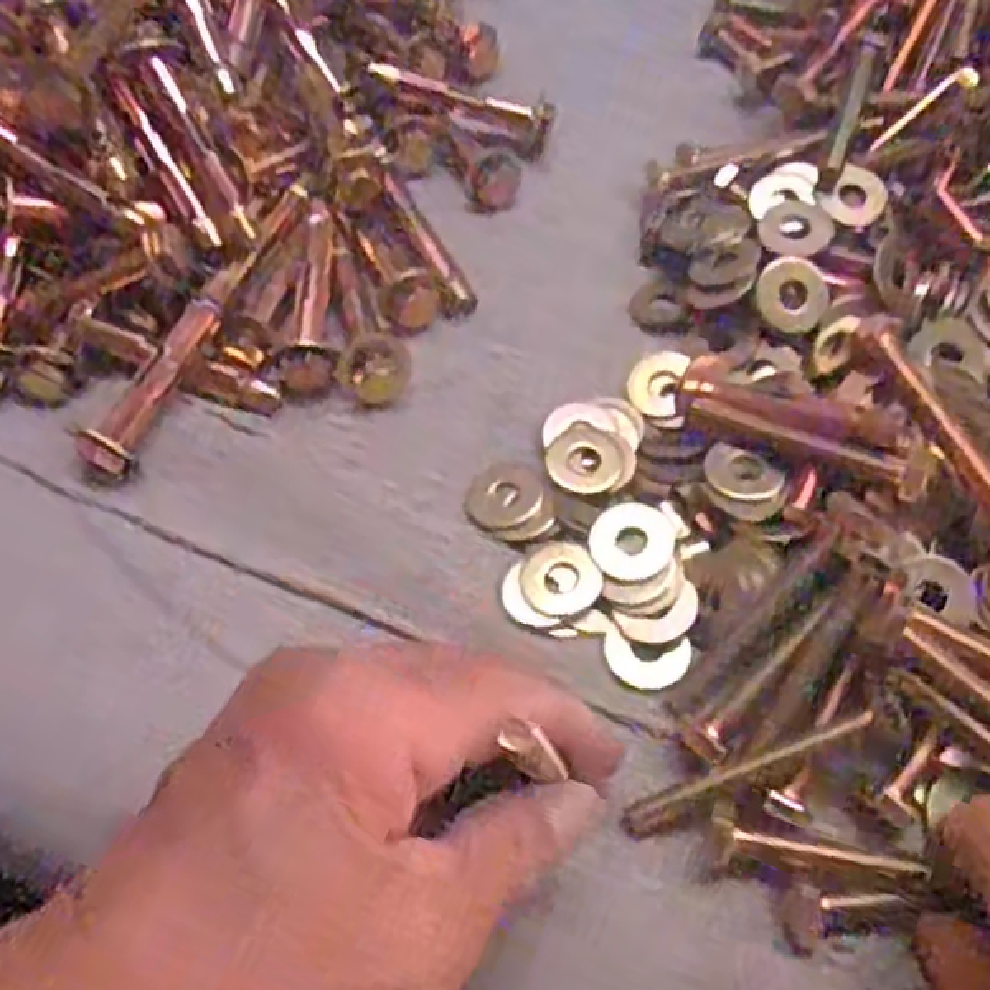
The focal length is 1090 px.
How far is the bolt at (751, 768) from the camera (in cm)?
24.2
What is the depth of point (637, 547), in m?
0.276
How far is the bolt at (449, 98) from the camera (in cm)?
36.2
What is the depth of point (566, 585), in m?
0.277
